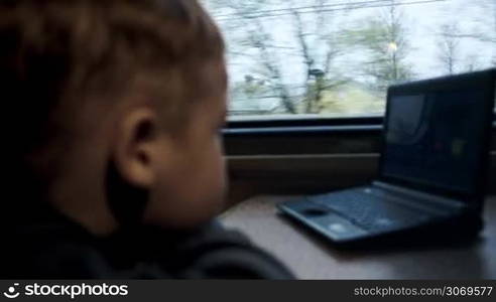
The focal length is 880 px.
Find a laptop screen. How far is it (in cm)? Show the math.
Pixel: (436, 138)
Endpoints: (384, 175), (486, 102)
Size in the image = √((486 − 384)² + (175 − 102)²) = 125 px
Actual size ≈ 27.0 cm
Distance from the camera = focal length × actual size / size in the image = 880 × 27.0 / 125 = 190.1 cm
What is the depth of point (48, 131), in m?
1.222
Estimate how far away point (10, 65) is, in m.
1.210
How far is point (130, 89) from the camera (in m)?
1.241
